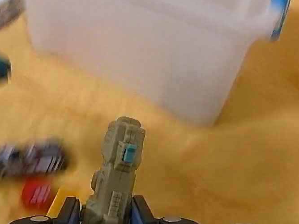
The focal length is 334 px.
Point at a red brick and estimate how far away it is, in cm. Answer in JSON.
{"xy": [36, 190], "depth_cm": 24.5}
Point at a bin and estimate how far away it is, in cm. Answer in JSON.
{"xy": [148, 5], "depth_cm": 25.7}
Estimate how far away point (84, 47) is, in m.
0.343
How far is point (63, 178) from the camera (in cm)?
27.1
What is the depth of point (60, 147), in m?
0.280
